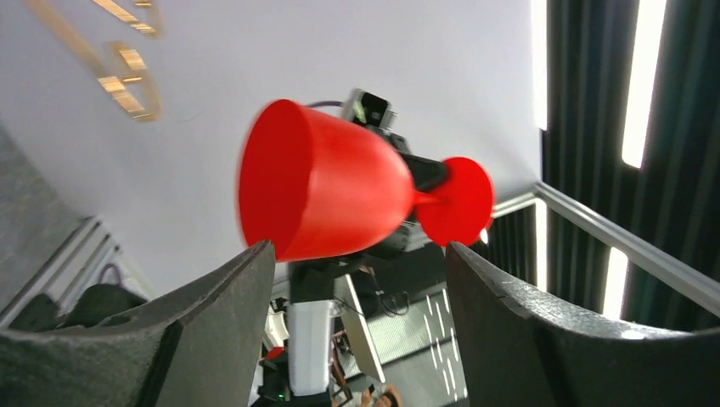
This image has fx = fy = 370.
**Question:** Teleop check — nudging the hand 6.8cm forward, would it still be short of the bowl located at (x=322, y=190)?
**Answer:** no

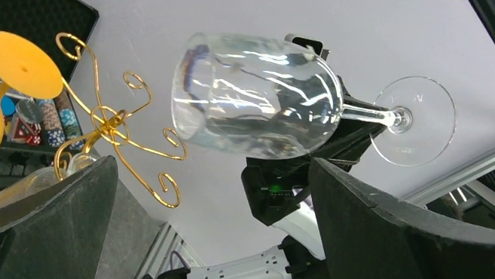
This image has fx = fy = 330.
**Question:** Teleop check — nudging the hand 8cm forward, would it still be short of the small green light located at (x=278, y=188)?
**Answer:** yes

